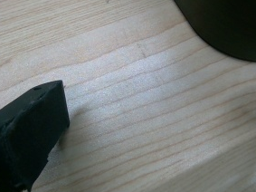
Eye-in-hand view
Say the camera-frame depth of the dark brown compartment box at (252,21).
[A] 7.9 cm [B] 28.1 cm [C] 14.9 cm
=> [A]
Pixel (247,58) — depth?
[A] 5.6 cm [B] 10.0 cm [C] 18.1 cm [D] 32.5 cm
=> [B]
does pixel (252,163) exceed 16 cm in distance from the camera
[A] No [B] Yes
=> [A]
